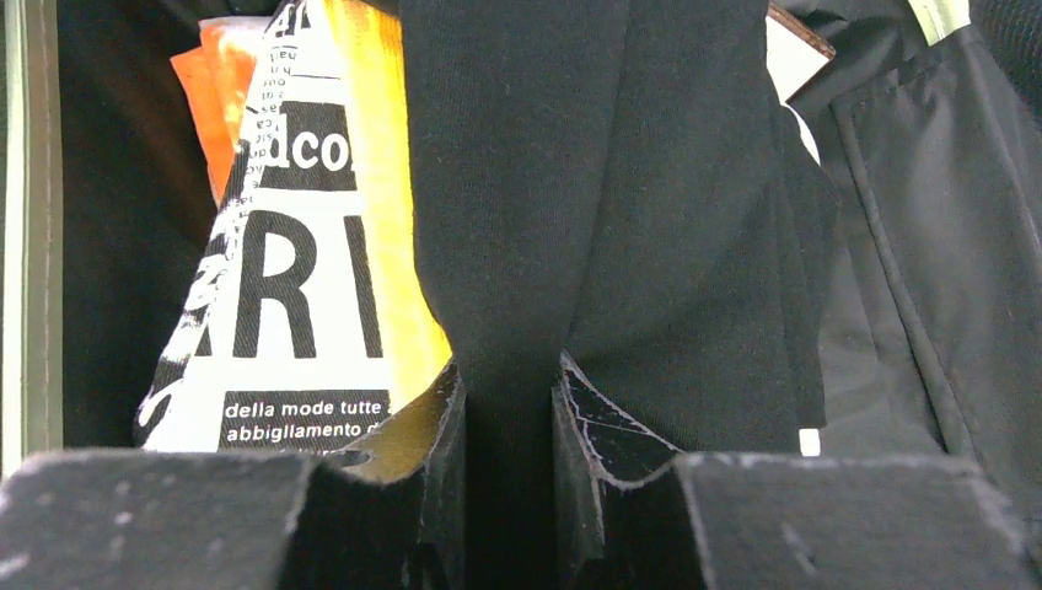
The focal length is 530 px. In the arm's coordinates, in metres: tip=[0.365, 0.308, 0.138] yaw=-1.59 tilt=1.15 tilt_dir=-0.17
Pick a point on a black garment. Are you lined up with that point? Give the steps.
Black garment: pixel (623, 196)
Going straight down, the gripper lands at: (512, 356)
Offset right in the image ≈ 0.035 m
Offset up in the image ≈ 0.052 m
Image right, in the arm's axes = (cos(yaw), sin(yaw)) = (cos(-1.59), sin(-1.59)) = (-0.019, -1.000)
Image up, in the arm's axes = (-sin(yaw), cos(yaw)) = (1.000, -0.019)
Move = offset right * image right + offset up * image up = 0.035 * (-0.019, -1.000) + 0.052 * (1.000, -0.019) = (0.051, -0.036) m
Goal = tip + move = (0.365, 0.308) + (0.051, -0.036) = (0.416, 0.272) m
Distance to move = sqrt(0.051^2 + (-0.036)^2) = 0.062 m
Lined up (within 0.02 m)? 0.062 >= 0.02, so no
